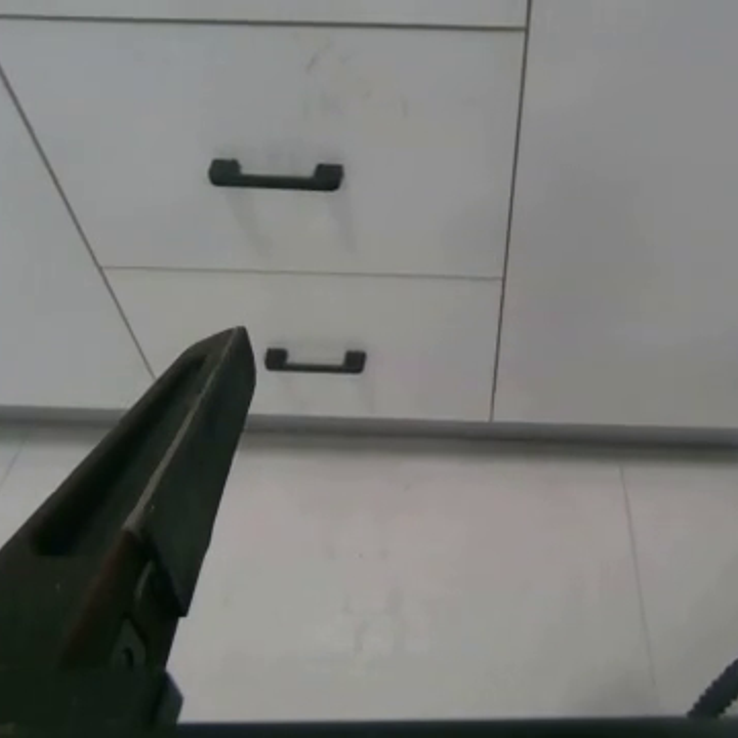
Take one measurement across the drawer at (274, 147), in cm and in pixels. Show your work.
Real size ≈ 36.3 cm
Opposite edges: (41, 142), (512, 154)
Apparent size = √((512 − 41)² + (154 − 142)²) = 471 px
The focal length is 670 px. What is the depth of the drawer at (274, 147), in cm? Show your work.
Depth = focal length × real size / apparent size = 670 × 36.3 / 471 = 51.6 cm
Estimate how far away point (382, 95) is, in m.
0.481
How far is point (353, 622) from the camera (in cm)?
73.0
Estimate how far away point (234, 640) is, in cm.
71.5
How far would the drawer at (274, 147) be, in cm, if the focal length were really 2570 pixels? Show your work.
Depth = focal length × real size / apparent size = 2570 × 36.3 / 471 = 198.1 cm
